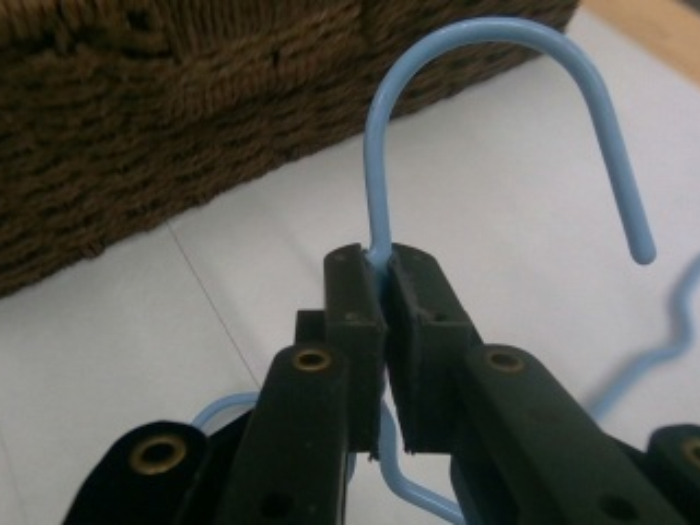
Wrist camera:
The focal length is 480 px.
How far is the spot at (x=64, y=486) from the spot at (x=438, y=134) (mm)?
approx. 230 mm
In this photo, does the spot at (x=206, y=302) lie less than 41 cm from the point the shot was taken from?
yes
